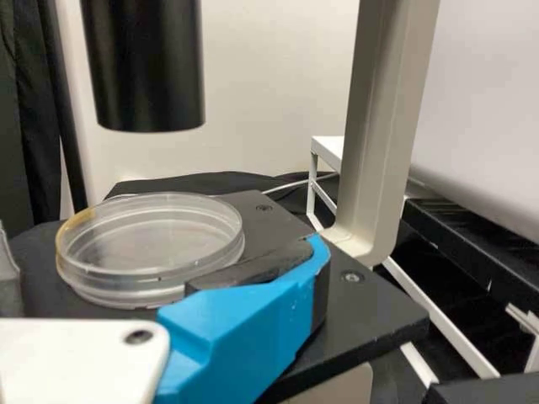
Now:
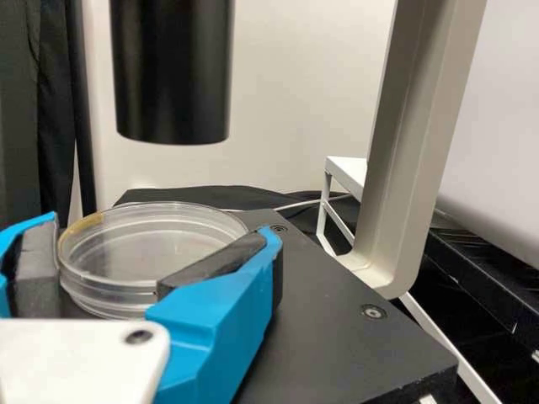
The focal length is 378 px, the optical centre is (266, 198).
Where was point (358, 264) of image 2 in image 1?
[340, 236]
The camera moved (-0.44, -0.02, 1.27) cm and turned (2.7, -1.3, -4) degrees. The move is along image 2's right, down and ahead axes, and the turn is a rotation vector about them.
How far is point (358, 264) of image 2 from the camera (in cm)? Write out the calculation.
In image 1: (340, 236)
Lens distortion: small
Without the rotation = (340, 236) rotated by (-2.7, 1.3, 4) degrees = (346, 260)
Parallax in x = 346 − 358 = -12 px
Pixels from centre = 346 − 266 = 80 px
Depth = (focal length × move right − pixels from centre × move ahead) ÷ parallax = (378 × (-0.44) − 80 × 1.27) ÷ (-12) = (-166.32 − 101.6) ÷ (-12) = -267.92 ÷ (-12) = 22.3 cm
